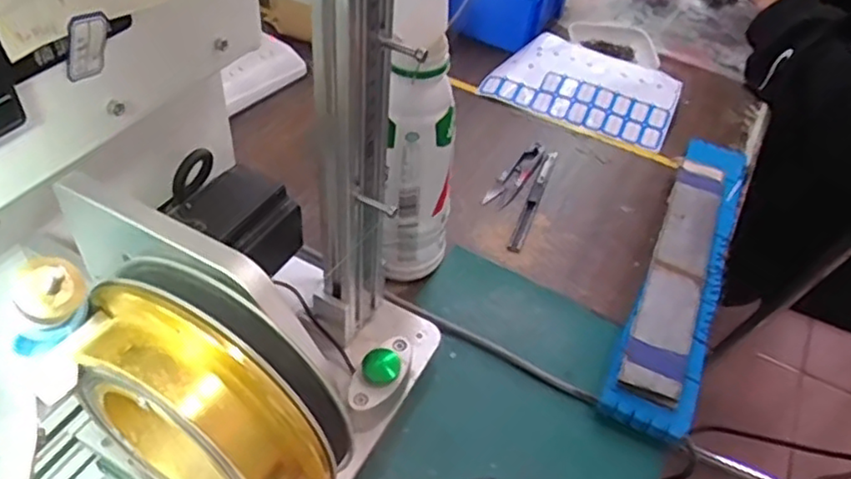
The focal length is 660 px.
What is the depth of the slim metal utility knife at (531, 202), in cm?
59.4
